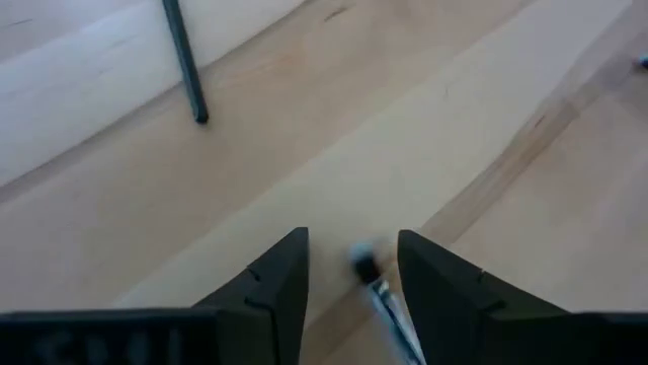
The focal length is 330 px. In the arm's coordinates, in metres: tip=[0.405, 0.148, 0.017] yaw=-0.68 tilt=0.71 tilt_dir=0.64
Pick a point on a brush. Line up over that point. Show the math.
Brush: at (380, 298)
Going straight down, the gripper lands at: (352, 245)
Error right in the image ≈ 0.010 m
Error up in the image ≈ -0.017 m
Image right, in the arm's axes = (cos(yaw), sin(yaw)) = (cos(-0.68), sin(-0.68)) = (0.778, -0.629)
Image up, in the arm's axes = (-sin(yaw), cos(yaw)) = (0.629, 0.778)
Move = error right × image right + error up × image up = 0.010 × (0.778, -0.629) + (-0.017) × (0.629, 0.778) = (-0.003, -0.020) m
Goal = tip + move = (0.405, 0.148) + (-0.003, -0.020) = (0.402, 0.128) m
Length of the move = √((-0.003)² + (-0.020)²) = 0.02022 m
Lined up already (within 0.02 m)? 0.02022 ≥ 0.02, so no
